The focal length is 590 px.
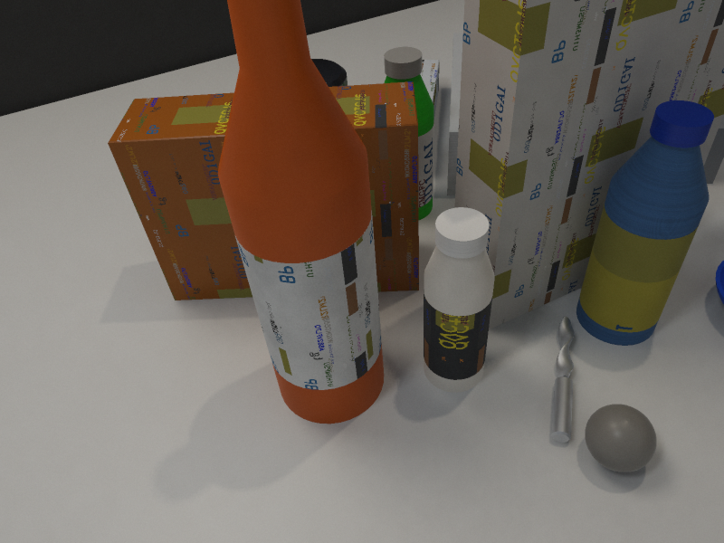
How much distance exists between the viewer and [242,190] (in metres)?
0.28

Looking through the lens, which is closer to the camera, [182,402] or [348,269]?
[348,269]

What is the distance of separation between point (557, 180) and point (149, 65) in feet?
2.13

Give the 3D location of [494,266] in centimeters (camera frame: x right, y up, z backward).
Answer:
(9.1, 0.3, -40.2)

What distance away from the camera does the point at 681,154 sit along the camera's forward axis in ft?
1.10

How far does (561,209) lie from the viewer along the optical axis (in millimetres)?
395

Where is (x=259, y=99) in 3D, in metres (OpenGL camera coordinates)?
(-0.045, 0.075, -0.255)

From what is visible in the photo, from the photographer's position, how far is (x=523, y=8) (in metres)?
0.28

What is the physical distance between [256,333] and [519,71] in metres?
0.27

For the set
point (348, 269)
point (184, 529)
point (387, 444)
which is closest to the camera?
point (348, 269)

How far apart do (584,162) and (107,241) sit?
1.406ft

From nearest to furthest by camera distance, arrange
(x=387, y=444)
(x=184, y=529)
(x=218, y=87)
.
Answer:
(x=184, y=529)
(x=387, y=444)
(x=218, y=87)

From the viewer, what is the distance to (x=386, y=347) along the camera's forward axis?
443mm

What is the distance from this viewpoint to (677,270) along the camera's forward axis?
38.4 centimetres

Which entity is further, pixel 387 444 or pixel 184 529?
pixel 387 444

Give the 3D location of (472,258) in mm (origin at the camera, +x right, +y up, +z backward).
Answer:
(63, 7, -334)

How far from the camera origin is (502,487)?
0.36 metres

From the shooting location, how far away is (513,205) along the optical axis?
0.37 m

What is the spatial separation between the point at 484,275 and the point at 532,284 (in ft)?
0.35

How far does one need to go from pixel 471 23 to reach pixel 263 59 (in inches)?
5.47

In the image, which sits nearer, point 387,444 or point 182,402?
point 387,444

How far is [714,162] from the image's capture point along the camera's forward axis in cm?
54.2

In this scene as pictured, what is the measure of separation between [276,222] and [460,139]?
6.33 inches
